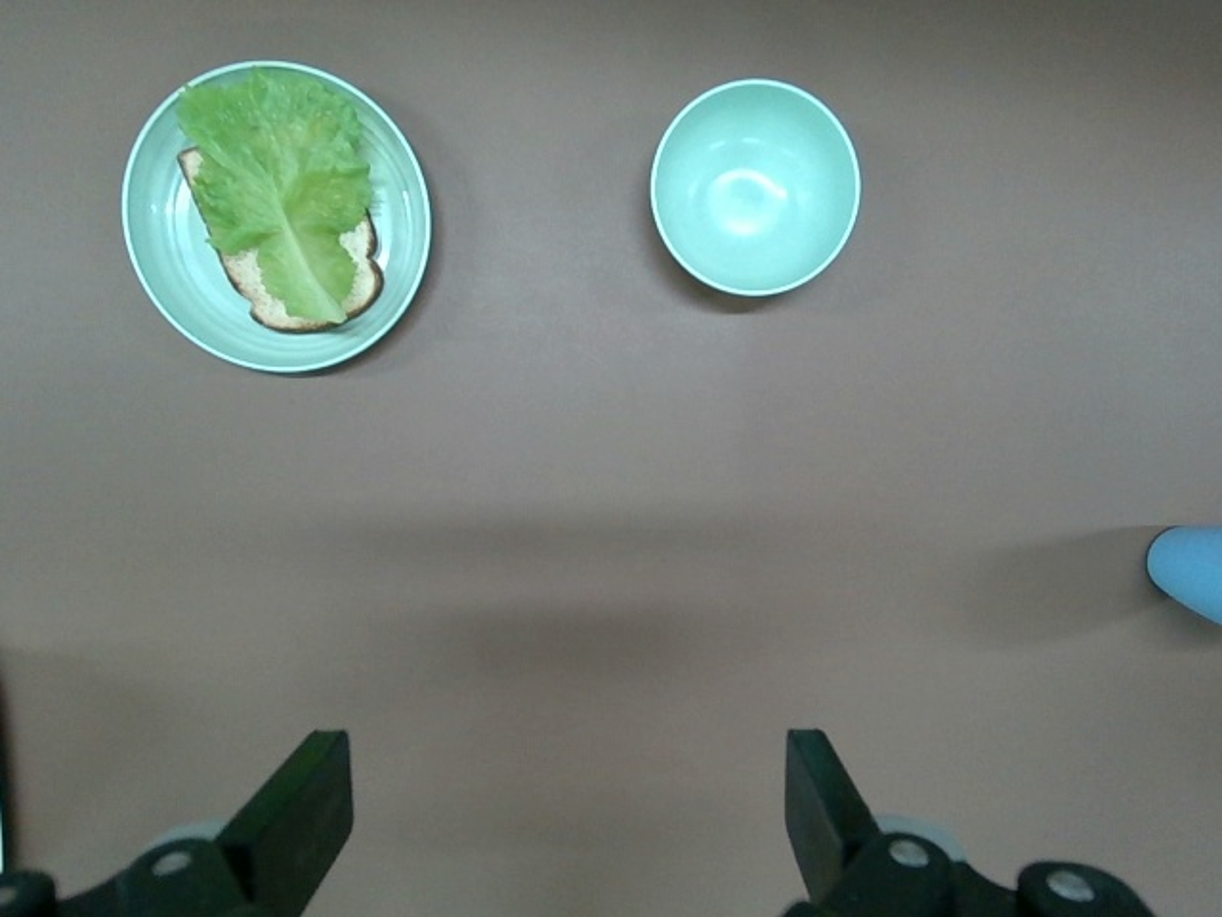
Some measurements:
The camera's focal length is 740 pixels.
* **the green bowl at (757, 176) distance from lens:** 50.8 cm.
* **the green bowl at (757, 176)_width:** 13.6 cm.
